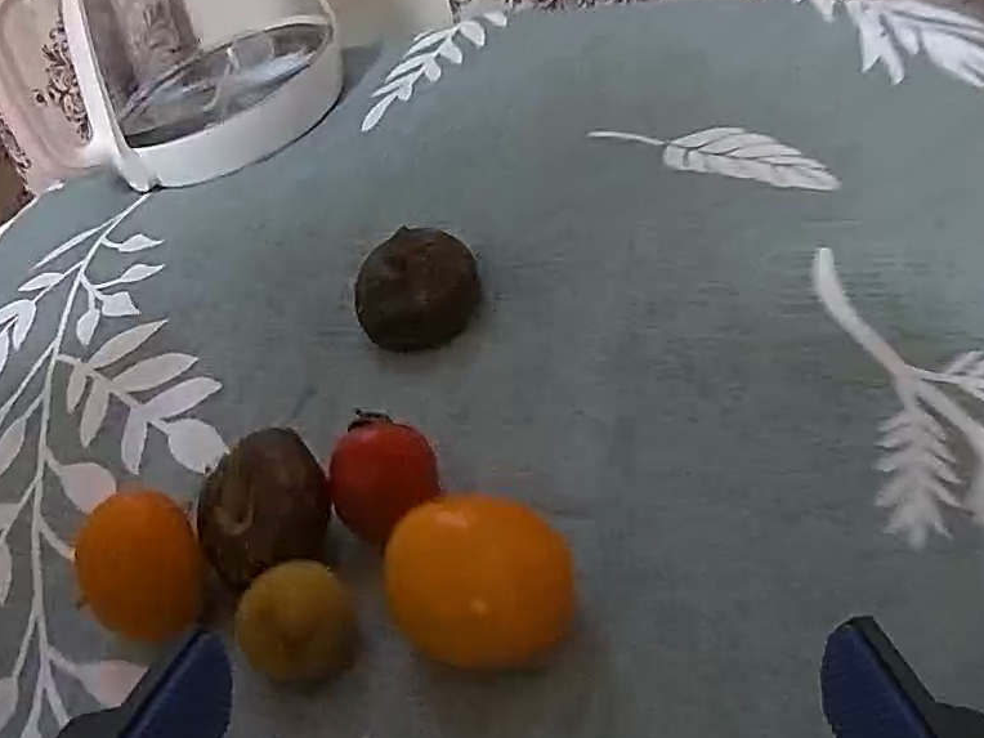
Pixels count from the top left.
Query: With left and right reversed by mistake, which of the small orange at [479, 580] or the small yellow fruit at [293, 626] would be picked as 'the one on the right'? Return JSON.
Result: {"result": "the small yellow fruit"}
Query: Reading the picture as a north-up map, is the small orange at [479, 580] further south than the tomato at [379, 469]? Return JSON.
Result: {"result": "yes"}
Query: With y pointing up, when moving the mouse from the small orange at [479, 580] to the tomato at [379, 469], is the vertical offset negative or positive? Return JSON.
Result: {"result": "positive"}
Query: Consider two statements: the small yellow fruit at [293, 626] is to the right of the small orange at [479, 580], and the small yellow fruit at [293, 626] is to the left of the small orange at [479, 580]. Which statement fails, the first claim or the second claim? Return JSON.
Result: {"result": "the first claim"}
